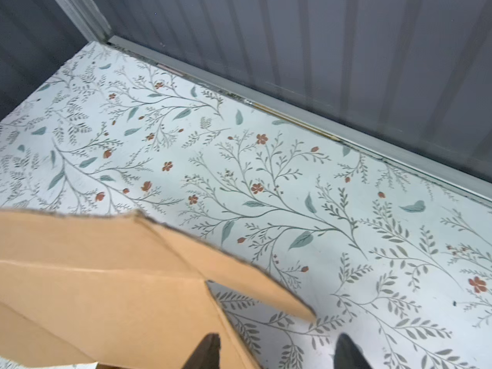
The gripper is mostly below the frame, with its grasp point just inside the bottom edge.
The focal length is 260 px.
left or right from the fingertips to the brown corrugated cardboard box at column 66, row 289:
left
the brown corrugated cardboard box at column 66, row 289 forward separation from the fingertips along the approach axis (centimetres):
3.9
